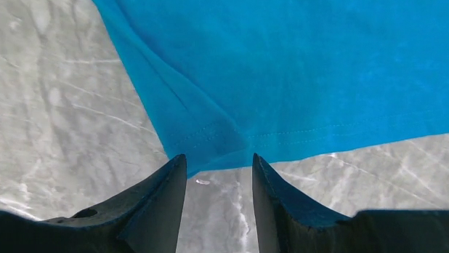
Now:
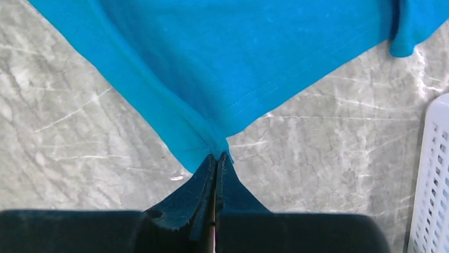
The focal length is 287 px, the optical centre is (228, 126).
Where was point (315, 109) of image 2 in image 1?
[377, 167]
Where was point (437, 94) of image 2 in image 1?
out of view
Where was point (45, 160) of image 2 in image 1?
[60, 101]
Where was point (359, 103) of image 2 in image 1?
[417, 178]
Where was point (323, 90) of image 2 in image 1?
[395, 152]
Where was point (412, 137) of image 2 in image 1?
hidden
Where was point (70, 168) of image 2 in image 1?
[87, 123]
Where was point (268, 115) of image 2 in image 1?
[332, 154]
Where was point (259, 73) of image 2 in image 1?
[352, 108]
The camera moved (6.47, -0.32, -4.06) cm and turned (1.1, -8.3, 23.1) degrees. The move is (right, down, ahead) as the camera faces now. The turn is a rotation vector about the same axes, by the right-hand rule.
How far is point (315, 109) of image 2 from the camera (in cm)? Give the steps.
In image 1: (377, 167)
Lens distortion: small
Without the rotation = (377, 167) rotated by (-1.1, 8.3, -23.1) degrees = (440, 100)
Shift in x = 440 - 315 = 125 px
Pixels from centre = 440 - 228 = 212 px
Depth = (focal length · move right - pixels from centre · move ahead) / shift = (287 · 6.47 - 212 · (-4.06)) / 125 = (1856.89 - (-860.72)) / 125 = 2717.61 / 125 = 21.7 cm
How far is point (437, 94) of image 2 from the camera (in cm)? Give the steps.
In image 1: out of view, so can't triangulate
Depth by eye ≈ 23.0 cm
